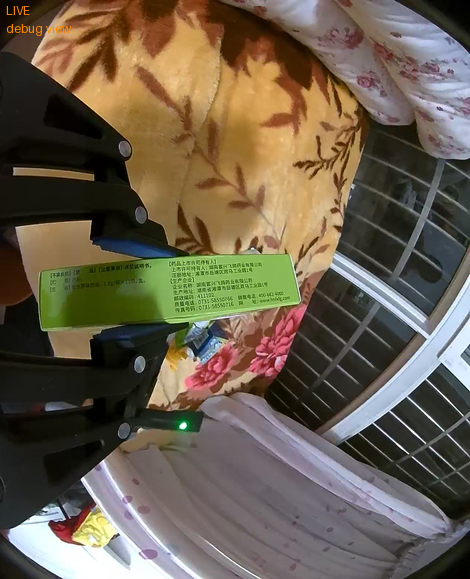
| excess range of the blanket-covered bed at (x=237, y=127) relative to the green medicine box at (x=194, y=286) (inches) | 4.7 |
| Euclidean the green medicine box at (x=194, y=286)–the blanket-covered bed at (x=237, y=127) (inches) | 9.4 |
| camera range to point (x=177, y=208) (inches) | 10.1 |
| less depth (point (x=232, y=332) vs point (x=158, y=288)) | point (x=158, y=288) |
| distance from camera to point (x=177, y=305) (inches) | 4.1 |
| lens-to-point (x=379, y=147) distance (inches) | 19.8 |
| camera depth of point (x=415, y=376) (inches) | 17.4 |
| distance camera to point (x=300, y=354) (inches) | 37.9 |
